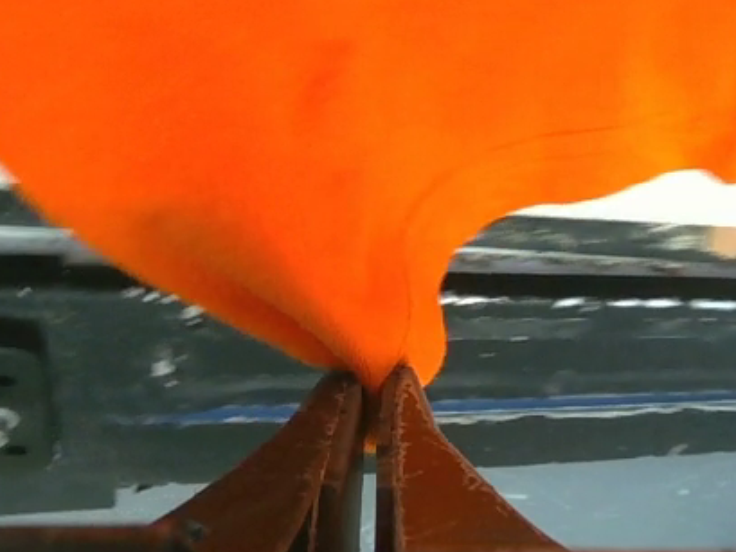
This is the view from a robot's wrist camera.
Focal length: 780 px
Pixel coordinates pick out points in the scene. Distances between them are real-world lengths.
Point (610, 6) is how far from point (670, 231)? Answer in a sentence.

Measured in 3D, the distance from point (670, 231) to point (610, 6) is 9.5 cm.

How far into the scene is point (709, 114), counting from the camera? Answer in a sentence.

From the look of it, point (709, 114) is 15.9 cm from the camera.

Point (173, 234) is how far from the camera? Answer in a sentence.

The estimated depth of point (173, 234) from the camera is 15.7 cm.

